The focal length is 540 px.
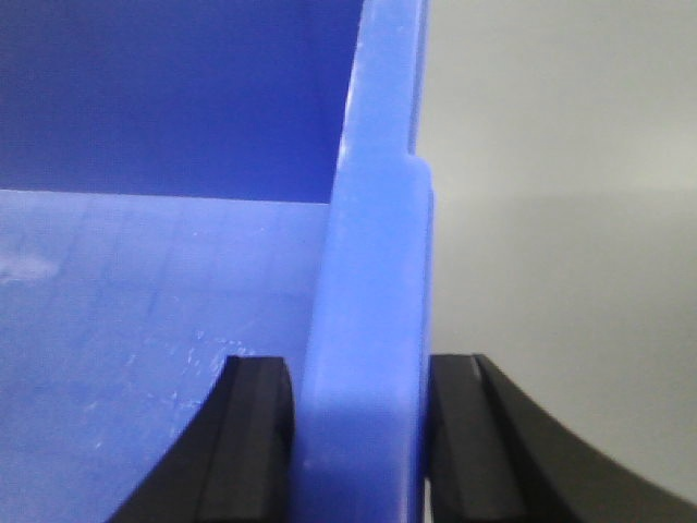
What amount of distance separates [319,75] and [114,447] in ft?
0.663

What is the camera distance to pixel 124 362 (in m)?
0.287

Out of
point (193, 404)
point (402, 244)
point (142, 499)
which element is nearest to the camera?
point (142, 499)

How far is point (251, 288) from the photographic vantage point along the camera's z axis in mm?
300

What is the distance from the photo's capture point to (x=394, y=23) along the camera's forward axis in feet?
0.434

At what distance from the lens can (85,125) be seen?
11.13 inches

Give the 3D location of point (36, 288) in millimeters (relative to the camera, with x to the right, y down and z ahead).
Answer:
(-178, 27, 317)

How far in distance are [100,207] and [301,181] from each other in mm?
134

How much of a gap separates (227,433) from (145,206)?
0.907 ft

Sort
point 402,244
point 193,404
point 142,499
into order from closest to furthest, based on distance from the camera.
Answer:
point 142,499 < point 402,244 < point 193,404

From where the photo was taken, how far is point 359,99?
0.394 feet

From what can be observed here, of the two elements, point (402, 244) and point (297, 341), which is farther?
point (297, 341)

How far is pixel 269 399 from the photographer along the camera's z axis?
0.095 meters

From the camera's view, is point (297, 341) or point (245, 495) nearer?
point (245, 495)

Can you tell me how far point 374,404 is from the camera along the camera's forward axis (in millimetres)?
91

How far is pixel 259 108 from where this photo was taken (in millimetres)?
254

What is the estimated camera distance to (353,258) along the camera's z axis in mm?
104

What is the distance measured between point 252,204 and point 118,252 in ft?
0.277

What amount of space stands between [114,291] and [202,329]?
6.1 centimetres

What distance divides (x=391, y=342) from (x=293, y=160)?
20.5cm

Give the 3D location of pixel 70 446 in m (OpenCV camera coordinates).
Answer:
(-0.136, 0.101, 0.270)

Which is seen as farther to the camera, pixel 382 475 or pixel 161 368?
pixel 161 368

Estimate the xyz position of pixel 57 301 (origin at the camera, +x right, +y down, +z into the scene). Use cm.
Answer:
(-16.4, 3.4, 31.2)
